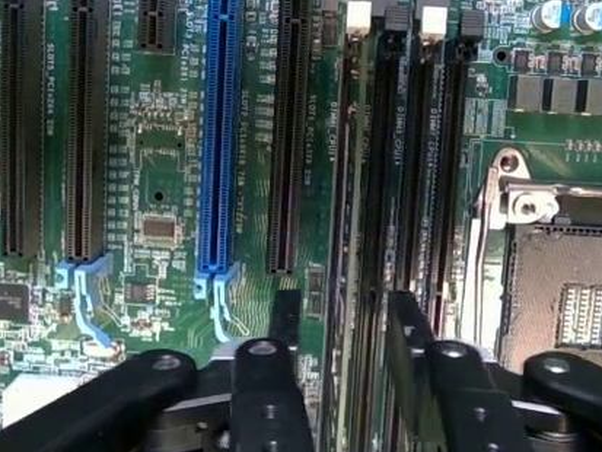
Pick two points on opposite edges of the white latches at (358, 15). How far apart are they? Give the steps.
True span ≈ 1.0 cm
Endpoints: (358, 0), (358, 38)
Span in pixels = 38 - 0 = 38 px
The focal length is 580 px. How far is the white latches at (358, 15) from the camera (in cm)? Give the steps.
Depth = focal length * true span / span in pixels = 580 * 1.0 / 38 = 15.3 cm
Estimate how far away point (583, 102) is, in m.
0.169
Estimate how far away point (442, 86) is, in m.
0.174
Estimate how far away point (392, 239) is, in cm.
17.8
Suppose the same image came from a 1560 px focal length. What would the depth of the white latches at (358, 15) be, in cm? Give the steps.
Depth = focal length * true span / span in pixels = 1560 * 1.0 / 38 = 41.1 cm
